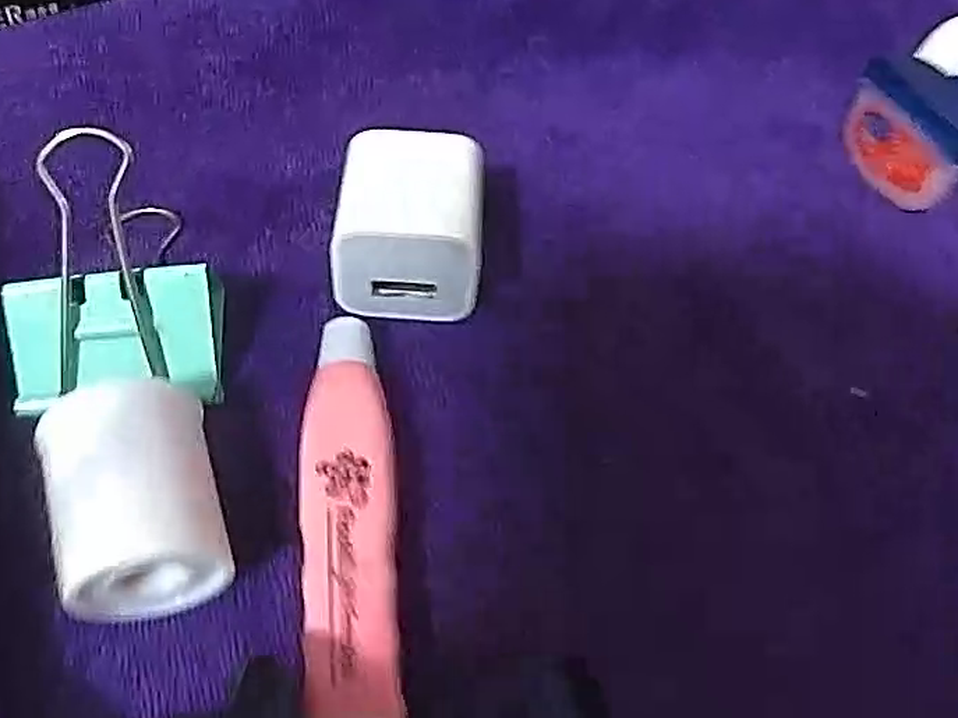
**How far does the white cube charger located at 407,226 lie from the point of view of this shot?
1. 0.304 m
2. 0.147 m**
2. 0.147 m

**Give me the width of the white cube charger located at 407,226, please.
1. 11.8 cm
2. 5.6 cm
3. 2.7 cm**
3. 2.7 cm

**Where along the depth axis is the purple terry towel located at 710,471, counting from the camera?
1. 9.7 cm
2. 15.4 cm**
2. 15.4 cm

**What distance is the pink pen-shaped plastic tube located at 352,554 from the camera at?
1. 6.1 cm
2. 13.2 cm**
2. 13.2 cm

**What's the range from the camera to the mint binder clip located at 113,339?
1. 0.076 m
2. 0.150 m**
2. 0.150 m

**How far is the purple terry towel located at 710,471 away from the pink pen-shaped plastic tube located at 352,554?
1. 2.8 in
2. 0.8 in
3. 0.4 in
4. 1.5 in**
1. 2.8 in

